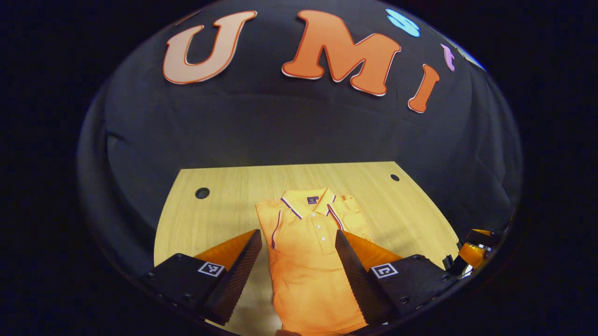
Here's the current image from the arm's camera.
(1) The point at 341,248 and the orange polo shirt seen at 306,261: distance? A rough figure will do.
Solution: about 10 inches
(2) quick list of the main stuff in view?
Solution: polo shirt, wooden table, gripper jaws, dark cloth backdrop, big letters
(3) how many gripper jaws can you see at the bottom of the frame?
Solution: two, one on each side
(4) What is the direct line distance between the point at 328,166 and the light wooden table seen at 215,219? A rough figure will do.
Solution: about 21 inches
(5) Less than 6.6 inches from the camera: is that where the orange polo shirt seen at 306,261 is? Reply YES or NO.
Solution: NO
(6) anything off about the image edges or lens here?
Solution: It's a strong fisheye view, with the corners blacked out around a rounded image area.
